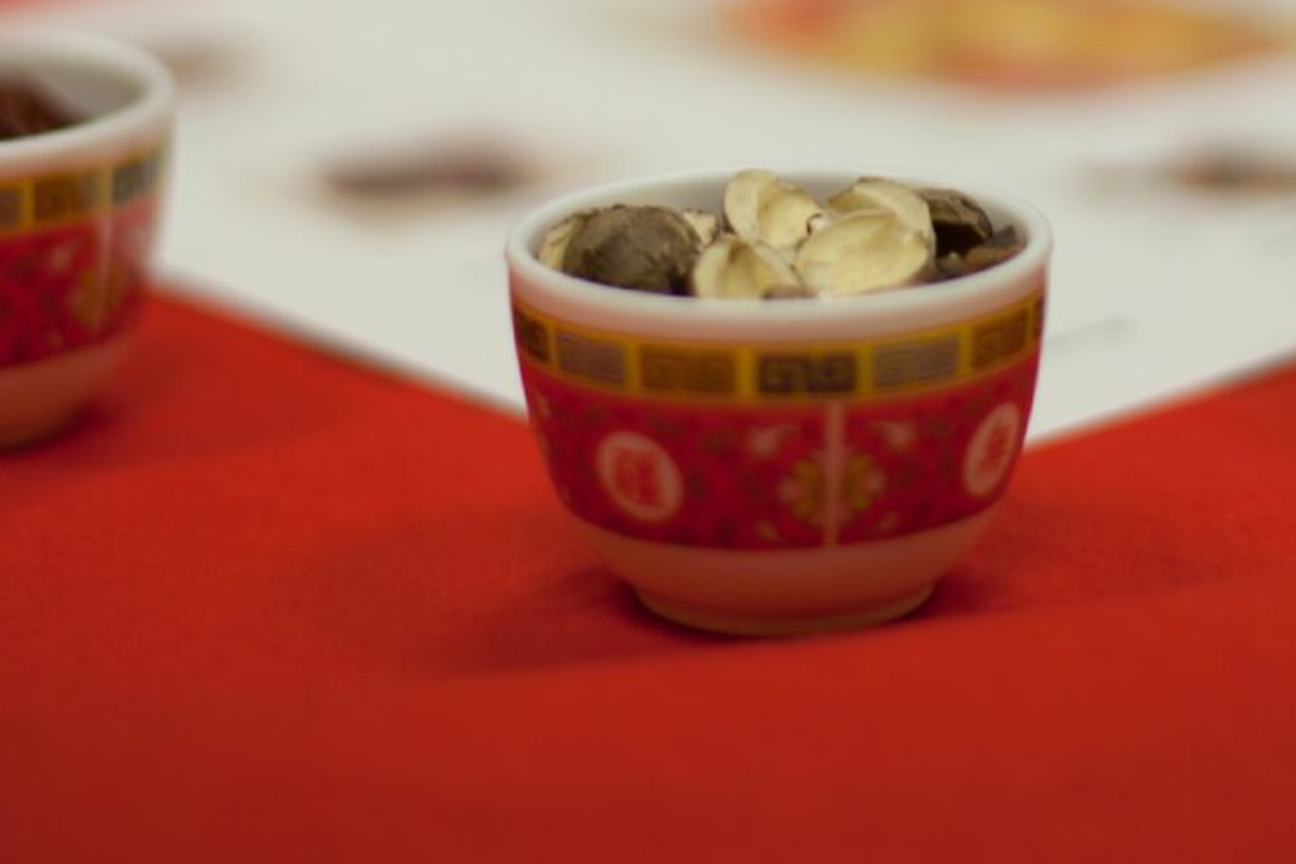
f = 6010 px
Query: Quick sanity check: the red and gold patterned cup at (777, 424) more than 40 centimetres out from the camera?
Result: Yep
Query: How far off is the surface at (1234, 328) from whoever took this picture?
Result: It's 79 centimetres away.
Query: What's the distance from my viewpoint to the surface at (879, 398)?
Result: 67 centimetres from the camera.
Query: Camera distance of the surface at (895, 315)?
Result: About 68 centimetres from the camera.
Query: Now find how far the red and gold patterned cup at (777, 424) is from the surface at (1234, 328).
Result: Close to 13 centimetres.
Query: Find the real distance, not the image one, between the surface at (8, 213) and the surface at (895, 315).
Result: About 12 centimetres, straight-line.
